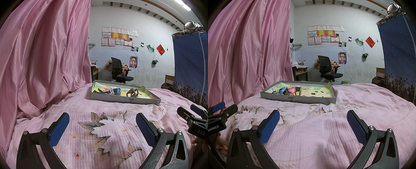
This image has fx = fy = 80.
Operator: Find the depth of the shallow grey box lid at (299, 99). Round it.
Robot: 0.3 m
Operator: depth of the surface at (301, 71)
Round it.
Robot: 1.7 m
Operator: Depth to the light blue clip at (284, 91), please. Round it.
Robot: 0.3 m
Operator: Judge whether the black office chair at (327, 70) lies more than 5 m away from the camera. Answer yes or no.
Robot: no
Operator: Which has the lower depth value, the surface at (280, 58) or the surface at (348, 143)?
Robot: the surface at (348, 143)
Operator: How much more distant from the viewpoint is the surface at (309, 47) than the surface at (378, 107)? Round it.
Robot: 1.9 m
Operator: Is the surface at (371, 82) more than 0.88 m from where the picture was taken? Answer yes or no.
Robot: yes
